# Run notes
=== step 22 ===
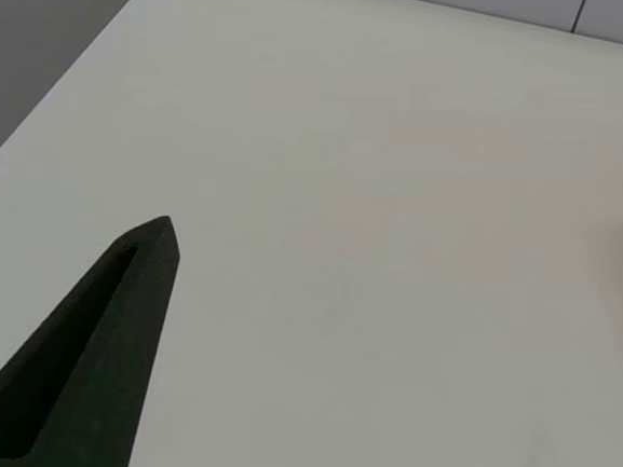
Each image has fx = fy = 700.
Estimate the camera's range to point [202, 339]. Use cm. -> About 36.7 cm.
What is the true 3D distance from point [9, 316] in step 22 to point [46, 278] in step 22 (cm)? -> My estimate is 2.9 cm.
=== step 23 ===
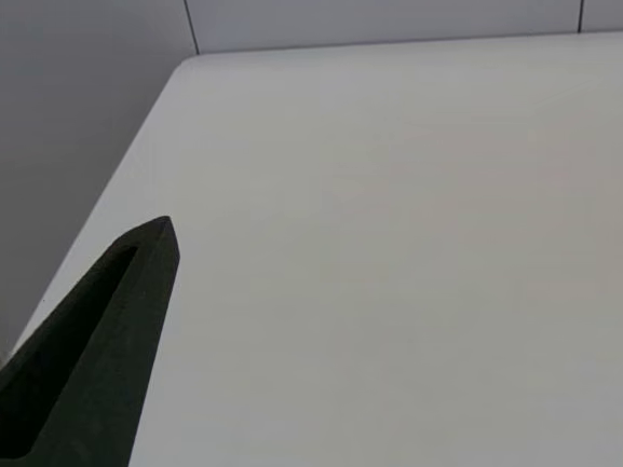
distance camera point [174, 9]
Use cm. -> Looks like 75.6 cm.
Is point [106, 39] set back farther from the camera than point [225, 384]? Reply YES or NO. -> YES
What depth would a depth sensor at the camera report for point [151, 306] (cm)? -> Looks like 11.1 cm.
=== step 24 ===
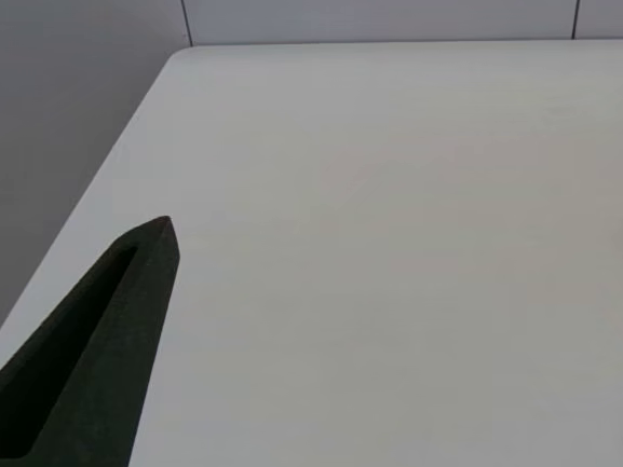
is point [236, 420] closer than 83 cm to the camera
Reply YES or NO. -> YES
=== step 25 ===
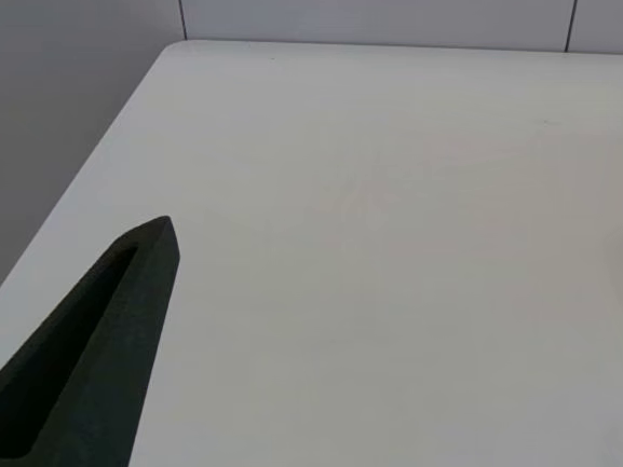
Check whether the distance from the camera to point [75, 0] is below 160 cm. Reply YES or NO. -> YES
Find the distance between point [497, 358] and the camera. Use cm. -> Close to 38.3 cm.
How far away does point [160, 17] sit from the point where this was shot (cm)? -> It's roughly 77.1 cm from the lens.
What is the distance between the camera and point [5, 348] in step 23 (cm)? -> The depth is 118.4 cm.
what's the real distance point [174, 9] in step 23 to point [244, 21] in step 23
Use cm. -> Roughly 7.3 cm in a straight line.
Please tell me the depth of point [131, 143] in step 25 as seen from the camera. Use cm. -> Around 59.1 cm.
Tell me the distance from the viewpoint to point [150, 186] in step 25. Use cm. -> I'd estimate 53.9 cm.
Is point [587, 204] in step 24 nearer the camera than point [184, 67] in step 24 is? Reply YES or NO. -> YES
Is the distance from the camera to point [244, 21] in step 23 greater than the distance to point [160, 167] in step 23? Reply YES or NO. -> YES
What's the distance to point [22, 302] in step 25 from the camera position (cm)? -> 44.2 cm or so.
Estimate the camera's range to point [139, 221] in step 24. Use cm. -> Somewhere near 51.1 cm.
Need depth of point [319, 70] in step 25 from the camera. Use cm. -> I'd say 69.3 cm.
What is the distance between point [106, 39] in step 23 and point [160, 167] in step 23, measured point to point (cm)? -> About 27.6 cm, straight-line.
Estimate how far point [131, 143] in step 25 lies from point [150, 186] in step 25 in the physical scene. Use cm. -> Just about 7.0 cm.
